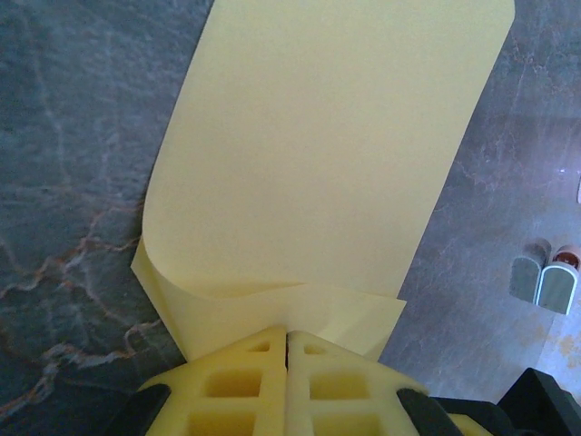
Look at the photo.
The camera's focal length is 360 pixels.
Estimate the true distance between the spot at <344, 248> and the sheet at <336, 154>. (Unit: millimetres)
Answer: 28 millimetres.
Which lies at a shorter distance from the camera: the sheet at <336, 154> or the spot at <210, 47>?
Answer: The spot at <210, 47>.
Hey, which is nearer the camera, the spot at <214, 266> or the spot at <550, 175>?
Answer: The spot at <214, 266>.
